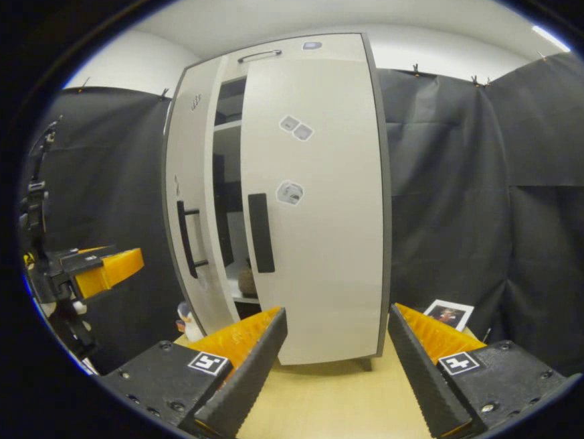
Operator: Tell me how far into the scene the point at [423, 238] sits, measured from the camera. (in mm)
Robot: 871
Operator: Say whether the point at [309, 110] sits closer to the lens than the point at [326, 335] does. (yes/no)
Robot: Yes.
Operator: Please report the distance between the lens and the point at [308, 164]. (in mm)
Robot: 356
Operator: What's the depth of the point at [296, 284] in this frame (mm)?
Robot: 384
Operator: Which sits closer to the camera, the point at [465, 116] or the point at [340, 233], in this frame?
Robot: point at [340, 233]
